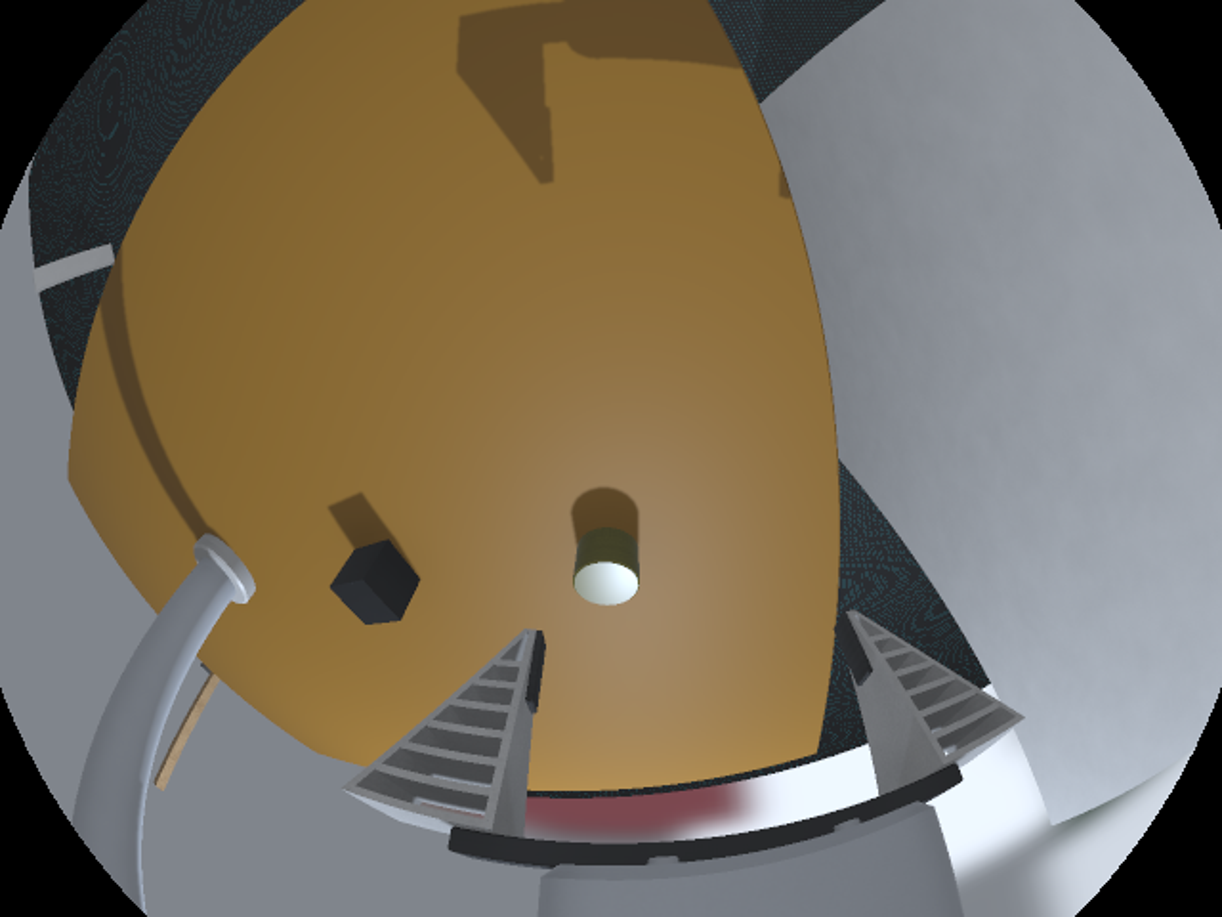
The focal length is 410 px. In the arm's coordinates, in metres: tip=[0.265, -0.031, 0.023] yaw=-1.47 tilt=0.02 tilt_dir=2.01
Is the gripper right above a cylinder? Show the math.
Cylinder: pixel (606, 566)
Where the gripper would land: (666, 443)
Offset right in the image ≈ -0.032 m
Offset up in the image ≈ -0.060 m
Image right, in the arm's axes = (cos(yaw), sin(yaw)) = (cos(-1.47), sin(-1.47)) = (0.101, -0.995)
Image up, in the arm's axes = (-sin(yaw), cos(yaw)) = (0.995, 0.101)
Move = offset right * image right + offset up * image up = -0.032 * (0.101, -0.995) + (-0.060) * (0.995, 0.101) = (-0.063, 0.026) m
New position = tip + move = (0.265, -0.031) + (-0.063, 0.026) = (0.202, -0.005) m
Distance to move = sqrt((-0.063)^2 + 0.026^2) = 0.068 m
Lined up (within 0.02 m)? 0.068 >= 0.02, so no
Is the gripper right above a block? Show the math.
Block: pixel (377, 583)
Where the gripper would land: (666, 443)
Offset right in the image ≈ -0.188 m
Offset up in the image ≈ -0.086 m
Image right, in the arm's axes = (cos(yaw), sin(yaw)) = (cos(-1.47), sin(-1.47)) = (0.101, -0.995)
Image up, in the arm's axes = (-sin(yaw), cos(yaw)) = (0.995, 0.101)
Move = offset right * image right + offset up * image up = -0.188 * (0.101, -0.995) + (-0.086) * (0.995, 0.101) = (-0.105, 0.178) m
New position = tip + move = (0.265, -0.031) + (-0.105, 0.178) = (0.160, 0.147) m
Distance to move = sqrt((-0.105)^2 + 0.178^2) = 0.207 m
Lined up (within 0.02 m)? 0.207 >= 0.02, so no
